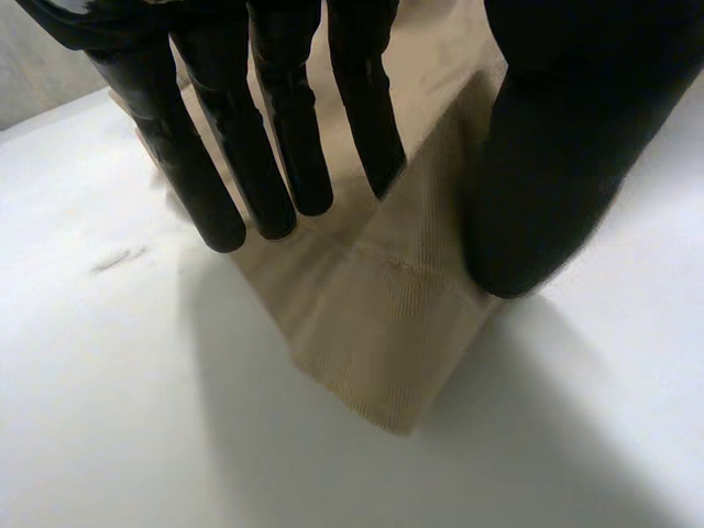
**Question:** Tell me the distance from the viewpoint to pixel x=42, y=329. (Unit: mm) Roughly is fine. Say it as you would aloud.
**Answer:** One hundred seventy-six millimetres.

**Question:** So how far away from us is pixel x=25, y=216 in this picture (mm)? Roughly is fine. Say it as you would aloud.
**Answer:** Two hundred ninety-three millimetres.

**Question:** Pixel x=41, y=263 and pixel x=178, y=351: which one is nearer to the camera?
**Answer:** Pixel x=178, y=351.

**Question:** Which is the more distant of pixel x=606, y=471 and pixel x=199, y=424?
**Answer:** Pixel x=199, y=424.

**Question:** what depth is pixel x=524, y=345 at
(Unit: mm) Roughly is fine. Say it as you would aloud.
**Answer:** One hundred twenty-two millimetres.

